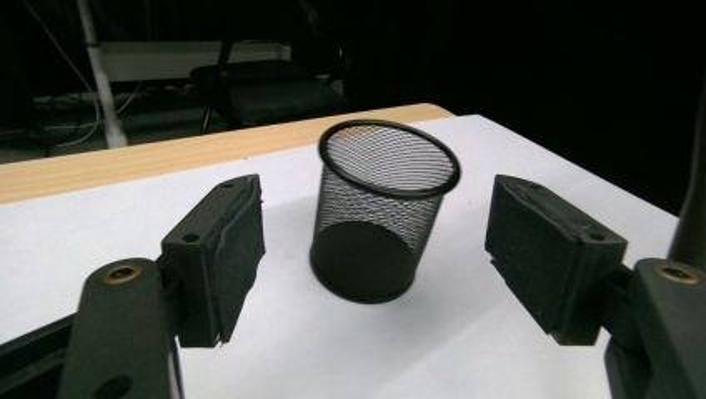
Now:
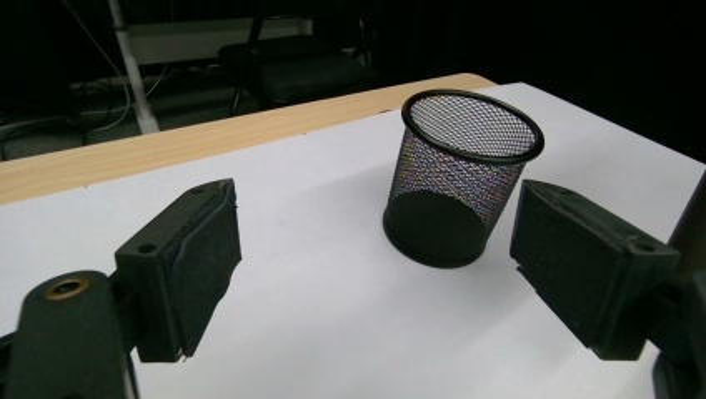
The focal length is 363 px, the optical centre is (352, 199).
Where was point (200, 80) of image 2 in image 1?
[176, 99]
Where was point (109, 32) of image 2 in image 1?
[81, 48]
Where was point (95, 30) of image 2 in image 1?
[67, 45]
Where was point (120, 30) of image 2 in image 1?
[92, 46]
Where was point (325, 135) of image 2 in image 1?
[269, 161]
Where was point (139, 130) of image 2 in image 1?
[106, 146]
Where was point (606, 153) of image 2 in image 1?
[551, 187]
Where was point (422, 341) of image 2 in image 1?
[333, 384]
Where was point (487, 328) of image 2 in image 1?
[405, 369]
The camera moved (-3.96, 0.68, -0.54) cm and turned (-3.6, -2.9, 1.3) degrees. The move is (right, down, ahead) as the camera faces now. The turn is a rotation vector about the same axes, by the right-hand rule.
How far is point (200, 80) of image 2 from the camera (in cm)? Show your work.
Same point in image 1: (176, 99)
Lens distortion: small
Corrected for the turn = (176, 99) rotated by (3.6, 2.9, -1.3) degrees = (193, 80)
Parallax in x = 193 - 200 = -7 px, too small to triangulate
Depth: about 188.8 cm
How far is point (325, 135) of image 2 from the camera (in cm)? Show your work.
Same point in image 1: (269, 161)
Lens distortion: small
Corrected for the turn = (269, 161) rotated by (3.6, 2.9, -1.3) degrees = (286, 140)
Parallax in x = 286 - 325 = -39 px
Pixels from centre = 286 - 352 = -66 px
Depth = (focal length * move right - pixels from centre * move ahead) / parallax = (363 * (-3.96) - (-66) * (-0.54)) / (-39) = (-1437.48 - 35.64) / (-39) = -1473.12 / (-39) = 37.8 cm
